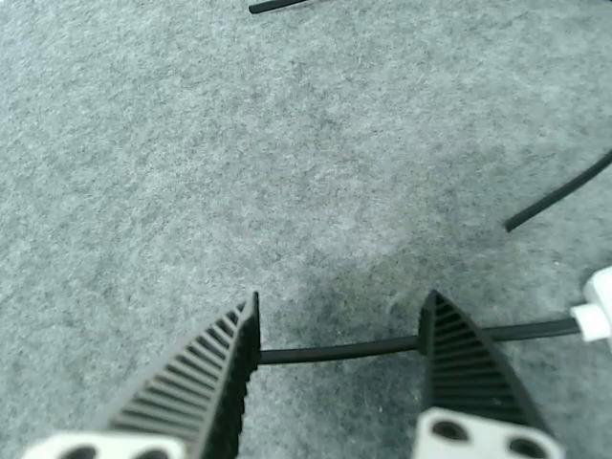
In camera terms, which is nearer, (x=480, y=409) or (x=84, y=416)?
(x=480, y=409)

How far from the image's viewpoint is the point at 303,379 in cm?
16.6

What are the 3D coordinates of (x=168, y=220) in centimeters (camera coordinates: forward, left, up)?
(21.5, 6.8, 0.5)

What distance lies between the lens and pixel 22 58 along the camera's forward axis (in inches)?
12.50

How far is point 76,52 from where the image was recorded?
0.990 ft

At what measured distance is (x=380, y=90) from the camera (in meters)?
0.217

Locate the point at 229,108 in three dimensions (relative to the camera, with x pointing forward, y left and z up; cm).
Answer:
(24.0, 4.1, 6.8)

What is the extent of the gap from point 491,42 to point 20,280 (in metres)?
0.267

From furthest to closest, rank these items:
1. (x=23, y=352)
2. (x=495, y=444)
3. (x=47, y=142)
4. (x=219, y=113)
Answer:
(x=47, y=142)
(x=219, y=113)
(x=23, y=352)
(x=495, y=444)

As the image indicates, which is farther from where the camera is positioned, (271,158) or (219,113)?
(219,113)

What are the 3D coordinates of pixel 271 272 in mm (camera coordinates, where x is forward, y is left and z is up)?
(189, 15, -18)

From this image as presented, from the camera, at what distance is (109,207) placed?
229 mm

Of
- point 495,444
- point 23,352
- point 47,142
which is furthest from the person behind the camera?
point 47,142

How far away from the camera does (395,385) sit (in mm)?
157

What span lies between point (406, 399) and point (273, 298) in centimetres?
6.5

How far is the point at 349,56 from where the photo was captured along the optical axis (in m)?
0.233

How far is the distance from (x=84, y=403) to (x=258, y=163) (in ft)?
0.437

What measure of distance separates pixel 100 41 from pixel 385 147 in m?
0.225

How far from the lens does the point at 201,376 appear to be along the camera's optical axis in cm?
9.2

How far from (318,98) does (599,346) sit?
0.163 meters

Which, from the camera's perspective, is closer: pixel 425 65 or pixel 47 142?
pixel 425 65

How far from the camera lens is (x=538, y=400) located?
144 millimetres

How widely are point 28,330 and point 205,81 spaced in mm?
162
